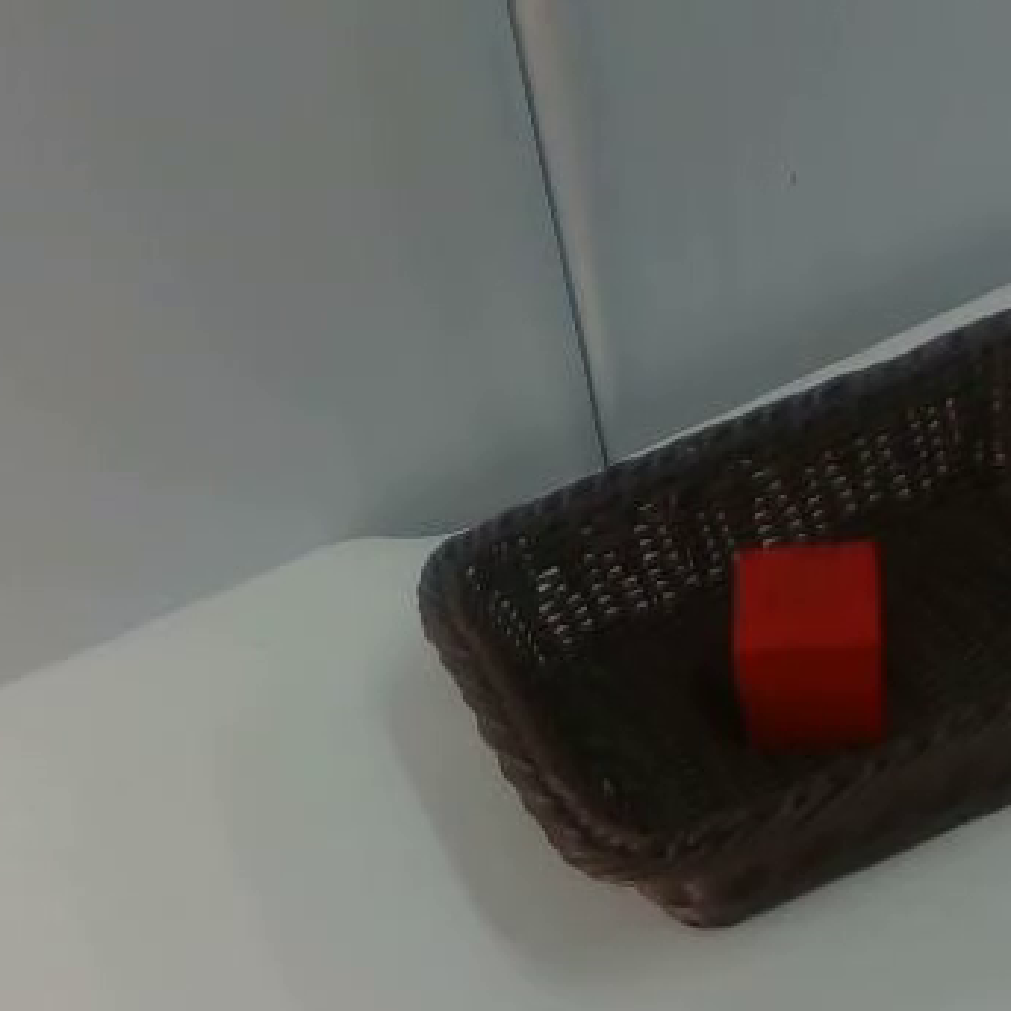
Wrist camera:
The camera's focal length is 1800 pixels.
A grasp on the small red block requires a jaw opening of about 4.8 cm.
The scene depth at the small red block is 59.9 cm.
The actual length of the small red block is close to 7.0 cm.
